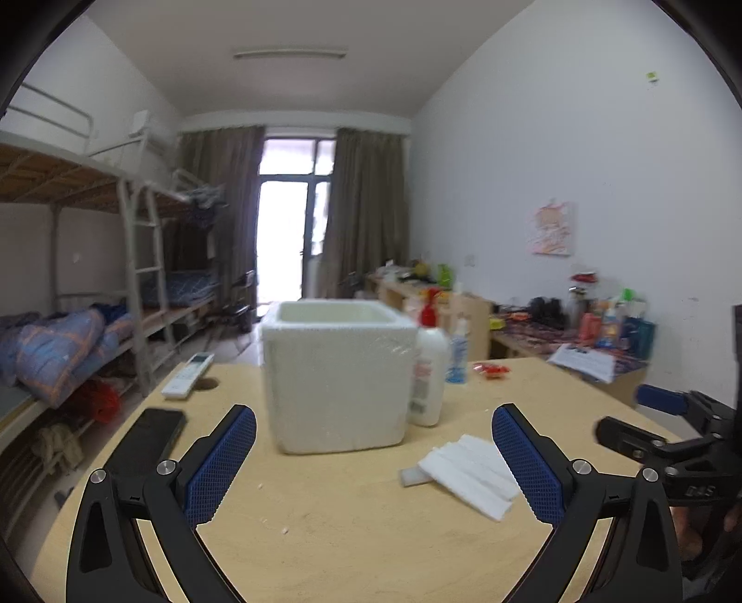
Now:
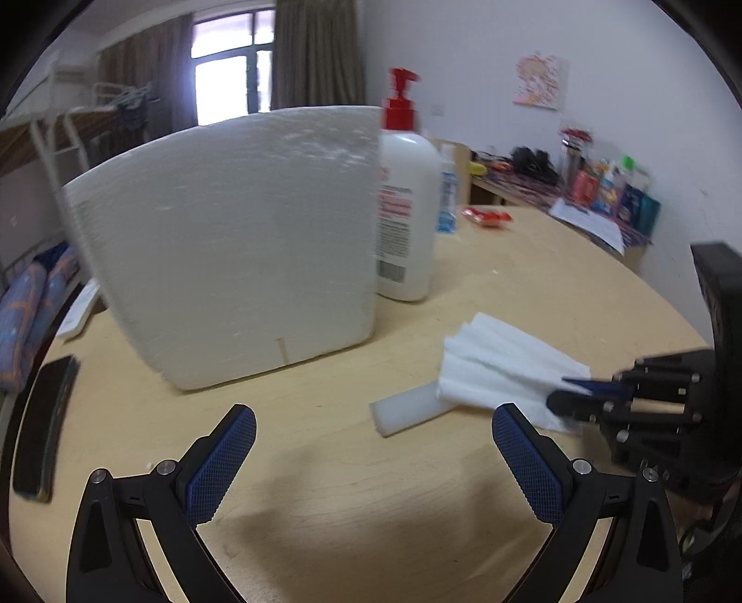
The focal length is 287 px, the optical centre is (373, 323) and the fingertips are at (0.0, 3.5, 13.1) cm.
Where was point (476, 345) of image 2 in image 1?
[455, 451]
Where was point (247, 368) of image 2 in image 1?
[328, 447]
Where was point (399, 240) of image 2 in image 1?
[422, 390]
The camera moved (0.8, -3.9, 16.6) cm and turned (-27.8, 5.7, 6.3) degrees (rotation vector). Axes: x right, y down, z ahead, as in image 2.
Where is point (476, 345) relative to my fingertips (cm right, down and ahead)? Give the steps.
Same point in image 1: (455, 451)
Lens distortion: too large to triangulate
Estimated depth ≈ 19.9 cm
Right of the camera ≈ 7.5 cm
Down from the camera ≈ 1.6 cm
Offset = (right, down, depth) − fingertips = (7.5, 1.6, 19.9) − (0.0, 3.5, 13.1) = (7.5, -1.9, 6.8) cm
Between the fingers? no
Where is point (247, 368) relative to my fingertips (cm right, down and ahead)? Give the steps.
Same point in image 1: (328, 447)
Lens distortion: too large to triangulate
Estimated depth ≈ 18.1 cm
Right of the camera ≈ -8.6 cm
Down from the camera ≈ 3.1 cm
Offset = (right, down, depth) − fingertips = (-8.6, 3.1, 18.1) − (0.0, 3.5, 13.1) = (-8.6, -0.4, 5.0) cm
Between the fingers? no
